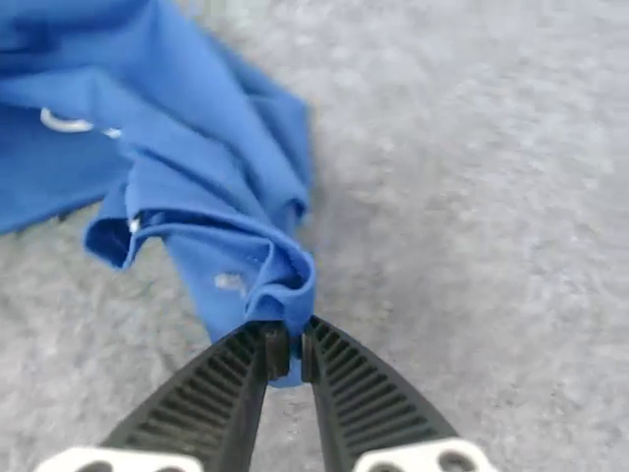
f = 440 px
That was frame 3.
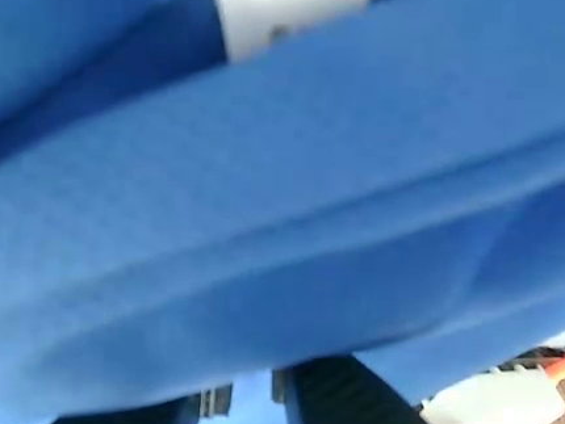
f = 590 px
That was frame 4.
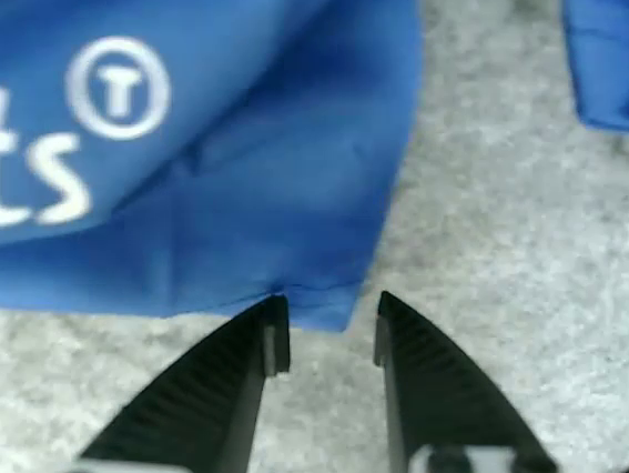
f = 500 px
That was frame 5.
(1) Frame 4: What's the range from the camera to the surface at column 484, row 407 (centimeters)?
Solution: 19.2
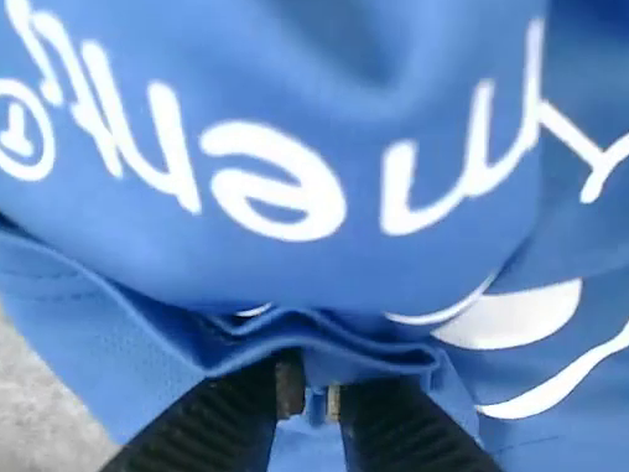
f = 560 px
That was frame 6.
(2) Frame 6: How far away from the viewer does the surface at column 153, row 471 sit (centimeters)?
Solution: 8.6
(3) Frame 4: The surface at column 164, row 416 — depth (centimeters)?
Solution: 9.9
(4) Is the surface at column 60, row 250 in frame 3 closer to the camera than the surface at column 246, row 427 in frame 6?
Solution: no
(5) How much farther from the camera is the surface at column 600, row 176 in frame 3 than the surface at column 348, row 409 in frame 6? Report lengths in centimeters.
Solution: 17.2
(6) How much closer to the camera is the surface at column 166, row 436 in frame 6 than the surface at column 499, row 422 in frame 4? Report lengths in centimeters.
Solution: 10.1
